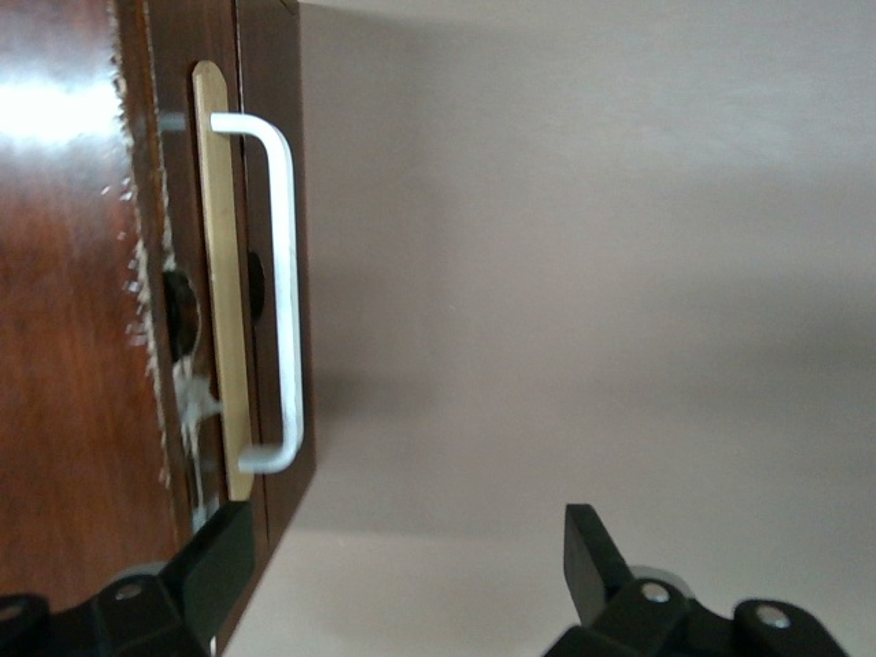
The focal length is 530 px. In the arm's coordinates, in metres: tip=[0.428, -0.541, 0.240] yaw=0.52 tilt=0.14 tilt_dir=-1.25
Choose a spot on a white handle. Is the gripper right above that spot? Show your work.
White handle: pixel (266, 459)
Going straight down, the gripper lands at: (437, 342)
Offset right in the image ≈ -0.078 m
Offset up in the image ≈ -0.018 m
Image right, in the arm's axes = (cos(yaw), sin(yaw)) = (cos(0.52), sin(0.52)) = (0.868, 0.497)
Image up, in the arm's axes = (-sin(yaw), cos(yaw)) = (-0.497, 0.868)
Move = offset right × image right + offset up × image up = -0.078 × (0.868, 0.497) + (-0.018) × (-0.497, 0.868) = (-0.059, -0.054) m
Goal = tip + move = (0.428, -0.541) + (-0.059, -0.054) = (0.369, -0.595) m
Distance to move = √((-0.059)² + (-0.054)²) = 0.080 m
Lined up (within 0.02 m)? 0.080 ≥ 0.02, so no
